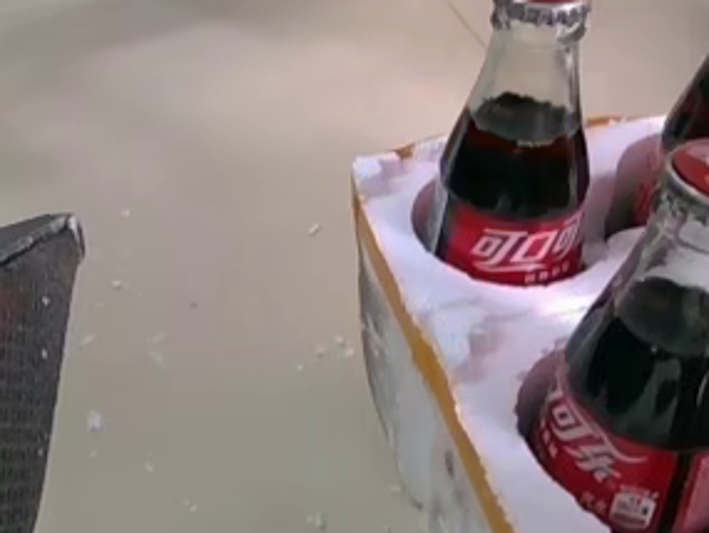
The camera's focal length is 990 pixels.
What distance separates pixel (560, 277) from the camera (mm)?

324 millimeters.

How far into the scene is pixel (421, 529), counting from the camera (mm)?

366 millimeters.

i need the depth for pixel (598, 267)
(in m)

0.326 meters.

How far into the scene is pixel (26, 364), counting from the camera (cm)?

8.3 centimeters.

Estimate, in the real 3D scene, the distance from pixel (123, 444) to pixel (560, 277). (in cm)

18.2 centimeters.

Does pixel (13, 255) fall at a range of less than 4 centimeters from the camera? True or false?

False.

